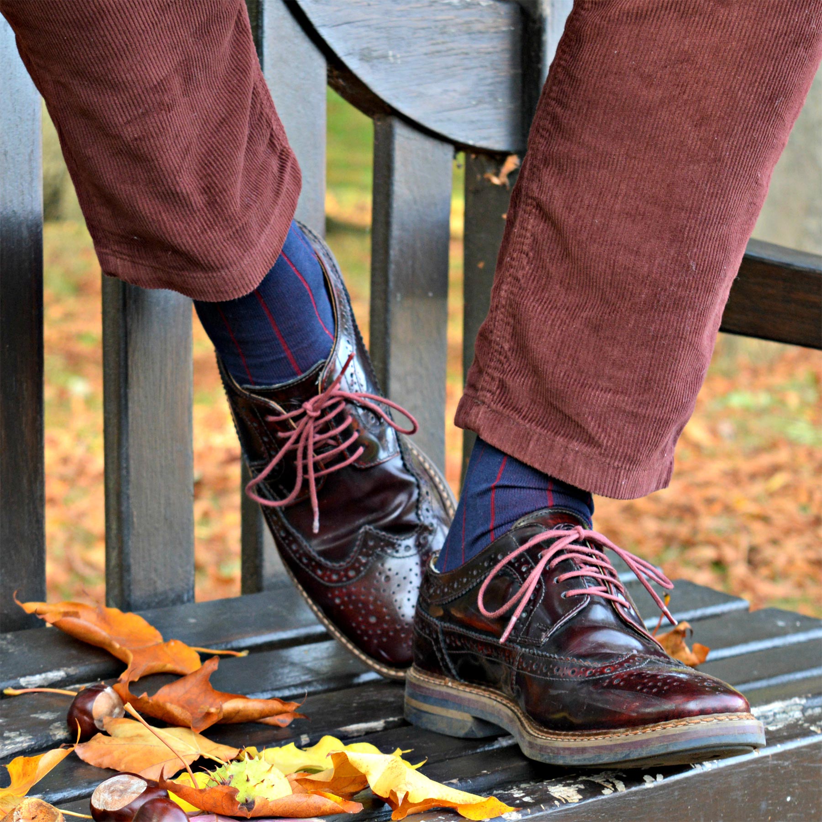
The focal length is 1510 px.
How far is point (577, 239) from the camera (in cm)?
88.4
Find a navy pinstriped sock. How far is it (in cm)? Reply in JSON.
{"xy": [275, 320], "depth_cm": 98.1}
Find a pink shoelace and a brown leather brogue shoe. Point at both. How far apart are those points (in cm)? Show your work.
Pink shoelace: pixel (586, 570), depth ≈ 87.8 cm
Brown leather brogue shoe: pixel (345, 492), depth ≈ 100.3 cm
Gap across the image ≈ 15.1 cm
Depth gap = 100.3 - 87.8 = 12.5 cm
Straight-line distance = sqrt(gap across the image^2 + depth gap^2) = sqrt(15.1^2 + 12.5^2) = 19.6 cm
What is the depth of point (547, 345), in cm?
89.0
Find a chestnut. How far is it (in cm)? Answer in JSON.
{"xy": [93, 710], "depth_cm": 86.5}
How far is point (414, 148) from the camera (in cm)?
119.8
